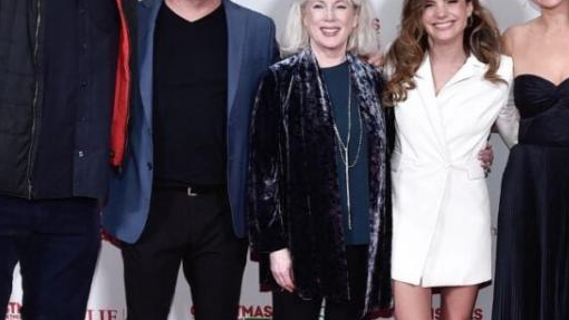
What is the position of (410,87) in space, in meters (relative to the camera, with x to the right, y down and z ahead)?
(0.38, -0.22, 2.20)

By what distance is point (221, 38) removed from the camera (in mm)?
2275

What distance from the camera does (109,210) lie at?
2.28 metres

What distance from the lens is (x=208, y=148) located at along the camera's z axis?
225 cm

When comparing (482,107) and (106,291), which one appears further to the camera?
(106,291)

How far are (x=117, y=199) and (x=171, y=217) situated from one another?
0.55 feet

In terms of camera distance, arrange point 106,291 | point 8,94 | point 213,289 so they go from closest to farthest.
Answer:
point 8,94, point 213,289, point 106,291

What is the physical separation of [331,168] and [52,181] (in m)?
0.75

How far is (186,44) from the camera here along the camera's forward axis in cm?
226

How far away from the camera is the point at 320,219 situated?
214 centimetres

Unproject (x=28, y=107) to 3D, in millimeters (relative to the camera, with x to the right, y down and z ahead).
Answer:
(-659, -138, 1982)

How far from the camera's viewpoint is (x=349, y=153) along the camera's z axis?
2145mm

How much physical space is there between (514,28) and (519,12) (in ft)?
1.52

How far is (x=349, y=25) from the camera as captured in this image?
7.23 ft

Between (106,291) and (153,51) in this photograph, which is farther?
(106,291)

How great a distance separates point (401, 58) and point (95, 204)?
997 millimetres

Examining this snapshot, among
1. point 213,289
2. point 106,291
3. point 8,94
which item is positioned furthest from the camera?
point 106,291

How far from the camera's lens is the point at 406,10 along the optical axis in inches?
89.9

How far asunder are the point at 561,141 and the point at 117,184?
4.37 feet

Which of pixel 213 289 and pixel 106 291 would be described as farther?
pixel 106 291

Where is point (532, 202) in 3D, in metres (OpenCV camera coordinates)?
(0.76, 0.13, 2.22)

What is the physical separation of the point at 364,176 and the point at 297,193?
7.9 inches

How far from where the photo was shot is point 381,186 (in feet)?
7.10
